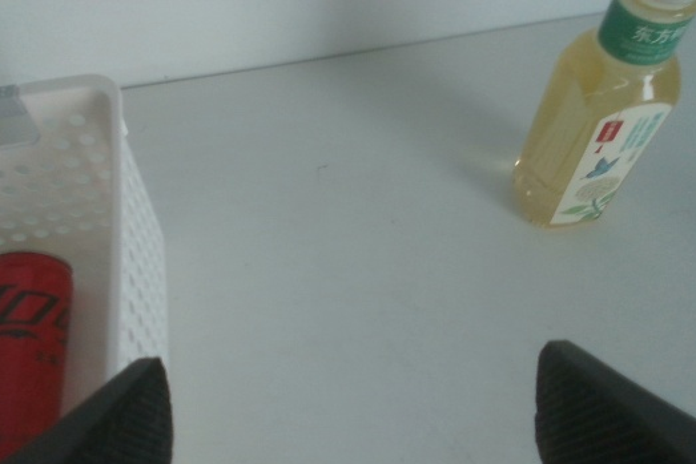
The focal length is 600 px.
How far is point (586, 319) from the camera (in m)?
0.396
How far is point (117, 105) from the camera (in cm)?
30.5
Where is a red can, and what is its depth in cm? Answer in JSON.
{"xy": [1, 347], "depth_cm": 31.7}
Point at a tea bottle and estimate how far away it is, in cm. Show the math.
Location: (600, 120)
Edges: (549, 83), (659, 128)
Span in the image = √((659 − 549)² + (128 − 83)²) = 119 px
Real span ≈ 6.7 cm
Distance = focal length × real span ÷ span in the image = 600 × 6.7 ÷ 119 = 33.8 cm
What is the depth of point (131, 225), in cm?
30.5
